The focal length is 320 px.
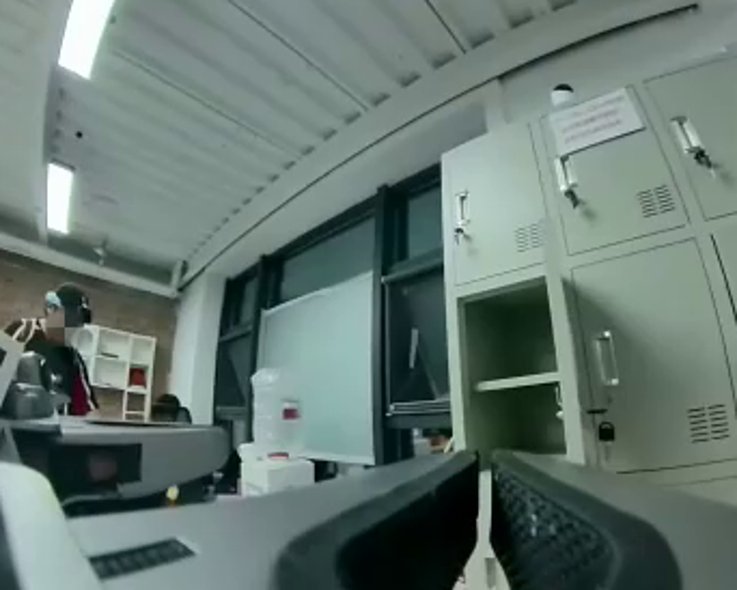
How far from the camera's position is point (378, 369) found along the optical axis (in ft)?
6.191

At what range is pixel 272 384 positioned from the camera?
71.34 inches

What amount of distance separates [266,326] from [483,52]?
290.3 cm

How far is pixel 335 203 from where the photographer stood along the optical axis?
2.627 m

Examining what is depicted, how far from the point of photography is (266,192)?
2959 millimetres

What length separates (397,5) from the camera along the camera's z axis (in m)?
1.372

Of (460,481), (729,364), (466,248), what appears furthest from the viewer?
(466,248)

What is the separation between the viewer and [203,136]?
234.1 cm

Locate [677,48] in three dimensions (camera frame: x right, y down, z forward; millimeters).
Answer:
(1260, -1144, 780)

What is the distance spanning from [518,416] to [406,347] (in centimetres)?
108.9

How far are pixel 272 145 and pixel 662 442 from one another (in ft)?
9.119

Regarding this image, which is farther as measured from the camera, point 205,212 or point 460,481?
point 205,212

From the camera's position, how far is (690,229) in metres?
0.407

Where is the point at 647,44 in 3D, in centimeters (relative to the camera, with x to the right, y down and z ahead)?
(118.2, -121.1, 89.2)

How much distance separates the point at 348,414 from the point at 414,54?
2.257m

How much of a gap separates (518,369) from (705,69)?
1.053m

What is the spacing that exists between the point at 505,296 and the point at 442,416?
38.92 inches

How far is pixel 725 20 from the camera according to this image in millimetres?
597

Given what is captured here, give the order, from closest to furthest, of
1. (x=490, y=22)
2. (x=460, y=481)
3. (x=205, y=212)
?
(x=460, y=481) < (x=490, y=22) < (x=205, y=212)

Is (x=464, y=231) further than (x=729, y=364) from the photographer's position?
Yes

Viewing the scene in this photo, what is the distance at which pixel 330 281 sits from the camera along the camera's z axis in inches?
109.01

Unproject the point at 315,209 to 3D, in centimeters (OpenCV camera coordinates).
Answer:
(-44.8, -68.8, 272.9)
